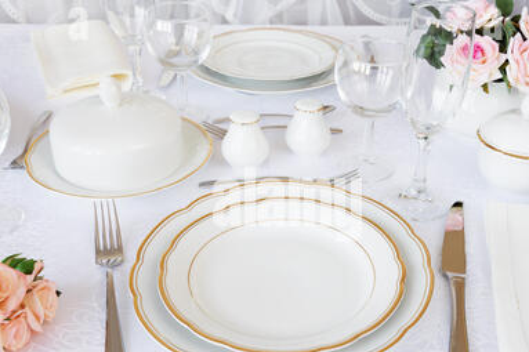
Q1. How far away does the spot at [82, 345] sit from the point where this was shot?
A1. 80.6 cm

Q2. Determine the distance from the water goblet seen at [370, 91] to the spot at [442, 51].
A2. 10.8 cm

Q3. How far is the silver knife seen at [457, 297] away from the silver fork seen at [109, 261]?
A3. 30.4 cm

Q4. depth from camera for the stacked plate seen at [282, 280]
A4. 86.9 cm

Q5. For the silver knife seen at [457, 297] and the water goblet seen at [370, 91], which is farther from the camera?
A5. the water goblet

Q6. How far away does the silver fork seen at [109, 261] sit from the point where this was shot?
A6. 88.1 cm

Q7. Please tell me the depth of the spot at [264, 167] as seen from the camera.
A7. 103.2 cm

